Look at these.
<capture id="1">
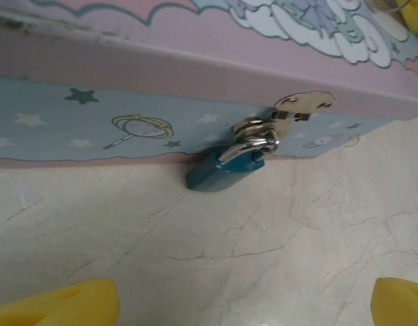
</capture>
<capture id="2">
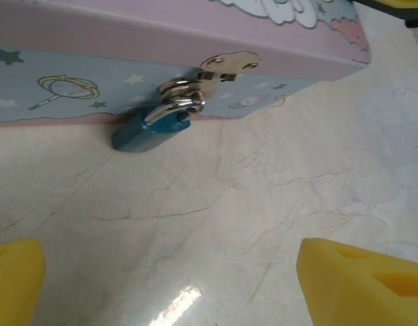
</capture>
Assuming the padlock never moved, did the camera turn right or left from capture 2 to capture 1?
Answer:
Left.
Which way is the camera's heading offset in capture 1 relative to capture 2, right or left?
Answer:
Left.
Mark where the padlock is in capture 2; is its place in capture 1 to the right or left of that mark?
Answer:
Right.
